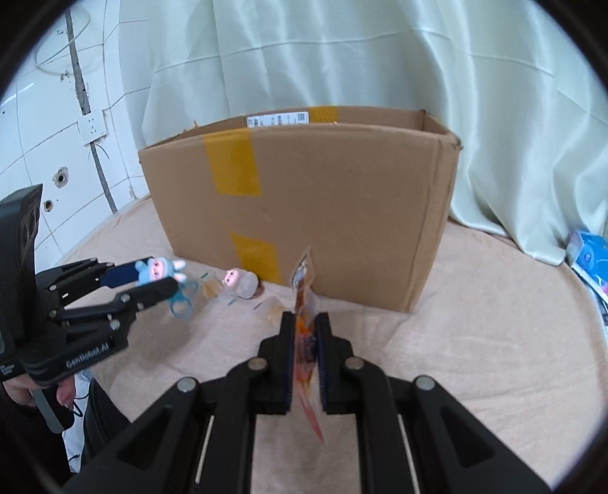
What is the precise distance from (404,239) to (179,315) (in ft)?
0.781

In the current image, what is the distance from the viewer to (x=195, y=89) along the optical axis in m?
0.336

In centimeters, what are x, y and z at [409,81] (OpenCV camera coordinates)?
(15.6, -26.5, 24.7)

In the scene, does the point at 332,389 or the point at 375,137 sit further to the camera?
the point at 375,137

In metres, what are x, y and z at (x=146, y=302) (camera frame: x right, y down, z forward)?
(-0.116, 0.032, 0.140)

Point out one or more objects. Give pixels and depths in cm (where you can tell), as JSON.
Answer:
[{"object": "flat snack sachet", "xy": [306, 338], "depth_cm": 10.6}, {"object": "pale curtain", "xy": [342, 48]}, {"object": "cardboard box", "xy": [323, 197], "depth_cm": 16.3}]

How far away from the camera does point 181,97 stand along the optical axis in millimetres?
340

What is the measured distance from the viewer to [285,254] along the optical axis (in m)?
0.217

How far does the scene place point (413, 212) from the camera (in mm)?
143

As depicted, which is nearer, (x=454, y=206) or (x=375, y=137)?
(x=375, y=137)

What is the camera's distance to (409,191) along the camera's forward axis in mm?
134

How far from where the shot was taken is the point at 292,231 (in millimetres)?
196

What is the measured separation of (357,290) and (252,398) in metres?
0.162

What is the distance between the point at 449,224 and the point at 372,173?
25.7cm

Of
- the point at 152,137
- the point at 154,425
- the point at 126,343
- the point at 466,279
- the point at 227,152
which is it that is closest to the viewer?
the point at 154,425

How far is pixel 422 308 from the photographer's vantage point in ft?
0.690

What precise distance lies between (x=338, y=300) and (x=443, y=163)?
0.162m

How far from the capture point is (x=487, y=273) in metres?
0.233
